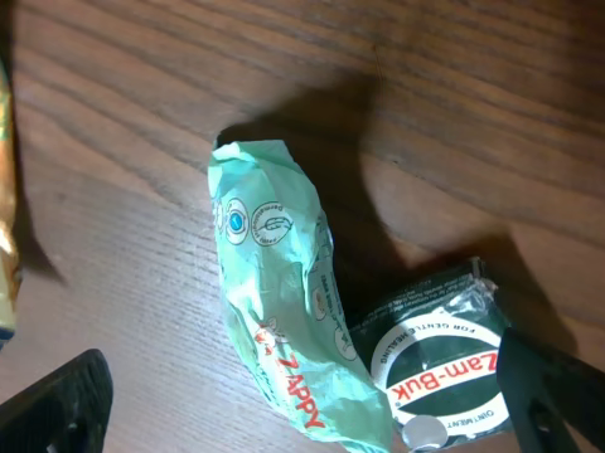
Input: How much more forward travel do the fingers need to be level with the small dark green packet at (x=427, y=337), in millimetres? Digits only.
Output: 51
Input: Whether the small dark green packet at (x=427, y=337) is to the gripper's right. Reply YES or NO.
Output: YES.
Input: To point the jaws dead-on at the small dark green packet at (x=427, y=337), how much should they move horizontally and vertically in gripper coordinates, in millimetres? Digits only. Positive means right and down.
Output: 51, 32
